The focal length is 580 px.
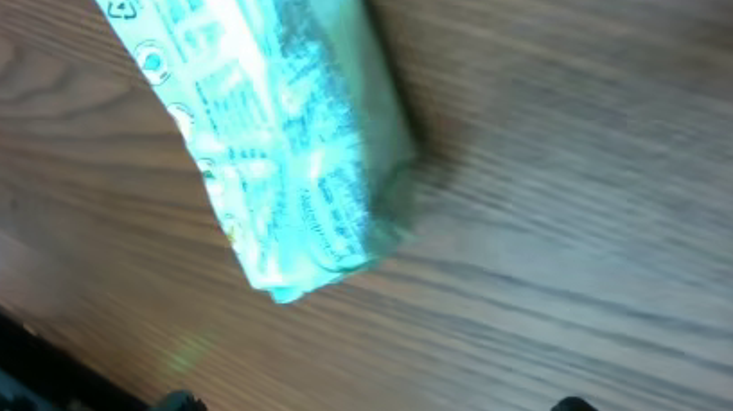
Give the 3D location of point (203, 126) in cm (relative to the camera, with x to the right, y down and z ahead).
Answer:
(-4.5, -2.2, 16.5)

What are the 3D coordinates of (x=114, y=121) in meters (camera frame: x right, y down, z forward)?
(-0.096, -0.032, 0.228)

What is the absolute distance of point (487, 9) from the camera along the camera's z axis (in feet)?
0.442

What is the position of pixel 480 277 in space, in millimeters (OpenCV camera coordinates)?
(34, 21, 172)

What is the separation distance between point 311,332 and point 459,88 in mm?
120

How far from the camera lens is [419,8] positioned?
0.143 m

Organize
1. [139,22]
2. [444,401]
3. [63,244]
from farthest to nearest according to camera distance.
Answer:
[63,244] → [444,401] → [139,22]

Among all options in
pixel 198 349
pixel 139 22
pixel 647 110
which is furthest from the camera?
pixel 198 349

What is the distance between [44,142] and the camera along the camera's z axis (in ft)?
0.857

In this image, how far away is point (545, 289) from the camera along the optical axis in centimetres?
16.2

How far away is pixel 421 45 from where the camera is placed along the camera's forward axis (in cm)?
14.7

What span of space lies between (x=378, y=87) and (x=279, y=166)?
3.2 centimetres

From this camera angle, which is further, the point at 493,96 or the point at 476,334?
the point at 476,334

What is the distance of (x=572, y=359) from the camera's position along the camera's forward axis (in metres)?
0.168

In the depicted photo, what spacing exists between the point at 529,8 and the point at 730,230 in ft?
0.225

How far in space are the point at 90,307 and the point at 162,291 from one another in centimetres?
7.2

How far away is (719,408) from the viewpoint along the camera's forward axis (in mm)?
151

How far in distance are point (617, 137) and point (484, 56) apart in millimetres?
37

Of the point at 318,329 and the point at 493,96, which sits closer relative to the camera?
the point at 493,96

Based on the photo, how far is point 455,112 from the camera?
5.95 inches

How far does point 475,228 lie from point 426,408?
83 millimetres

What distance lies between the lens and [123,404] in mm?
344

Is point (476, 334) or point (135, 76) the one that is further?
point (135, 76)
